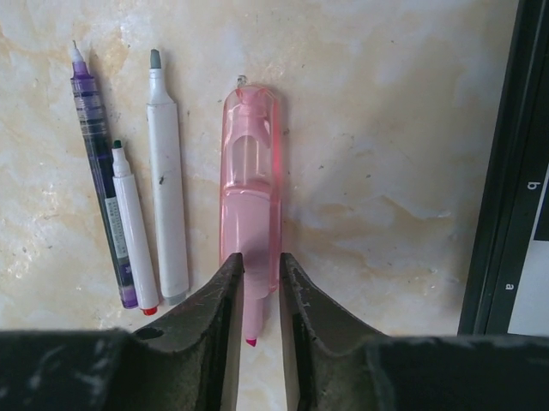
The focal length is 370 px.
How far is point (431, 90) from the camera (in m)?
0.128
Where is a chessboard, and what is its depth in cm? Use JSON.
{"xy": [500, 171], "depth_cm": 11.3}
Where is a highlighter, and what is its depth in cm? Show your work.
Location: (251, 197)
Edges: (220, 211), (281, 212)
Apparent size = √((281 - 220)² + (212 - 211)²) = 61 px
Real size ≈ 2.5 cm
Distance from the camera = focal length · real size / apparent size = 370 · 2.5 / 61 = 15.2 cm
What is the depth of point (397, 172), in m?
0.140
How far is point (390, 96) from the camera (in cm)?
13.1
